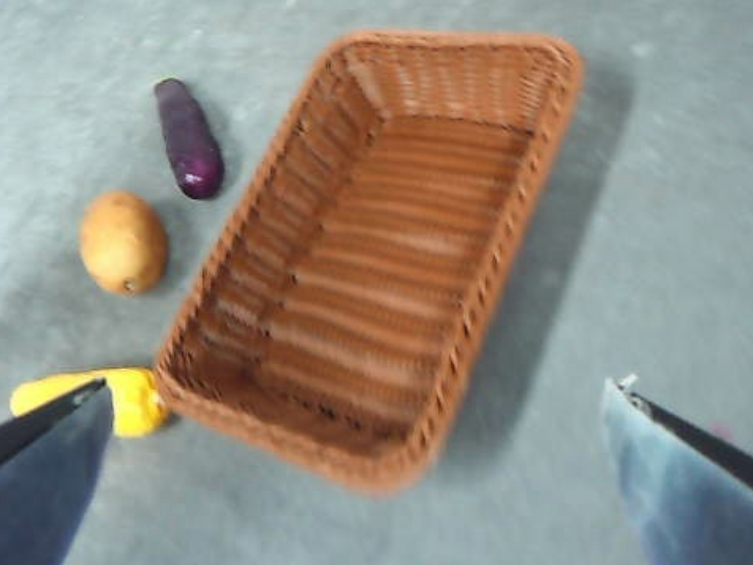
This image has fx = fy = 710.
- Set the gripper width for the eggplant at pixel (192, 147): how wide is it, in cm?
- Looks like 3.7 cm.
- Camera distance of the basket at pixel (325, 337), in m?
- It's about 0.454 m away.
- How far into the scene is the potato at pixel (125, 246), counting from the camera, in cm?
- The depth is 50.2 cm.
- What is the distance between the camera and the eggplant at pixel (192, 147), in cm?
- 54.9 cm, roughly.
